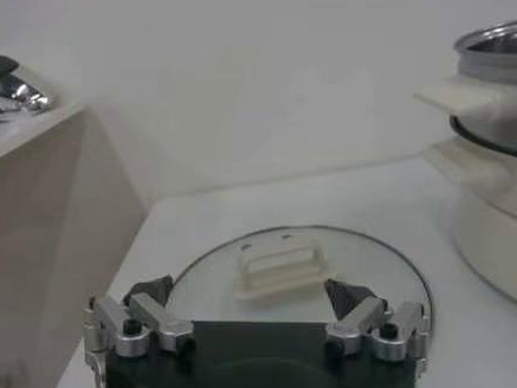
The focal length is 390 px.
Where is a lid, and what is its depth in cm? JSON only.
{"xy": [254, 280], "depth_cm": 39.3}
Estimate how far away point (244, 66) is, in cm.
62.8
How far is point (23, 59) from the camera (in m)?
0.646
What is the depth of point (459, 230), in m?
0.415
